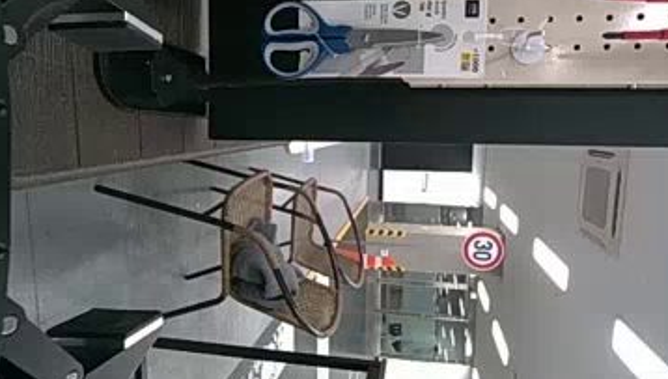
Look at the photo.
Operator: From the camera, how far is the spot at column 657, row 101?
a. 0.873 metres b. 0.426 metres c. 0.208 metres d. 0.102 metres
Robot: b.
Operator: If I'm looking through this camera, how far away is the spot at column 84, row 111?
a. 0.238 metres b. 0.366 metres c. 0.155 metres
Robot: b.
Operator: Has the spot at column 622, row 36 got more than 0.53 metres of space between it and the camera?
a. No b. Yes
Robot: a.
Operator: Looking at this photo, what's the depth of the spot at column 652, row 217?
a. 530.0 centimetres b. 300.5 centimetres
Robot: b.
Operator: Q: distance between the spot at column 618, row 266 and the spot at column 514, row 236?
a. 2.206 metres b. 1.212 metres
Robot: a.
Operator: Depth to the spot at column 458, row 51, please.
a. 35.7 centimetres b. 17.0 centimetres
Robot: a.
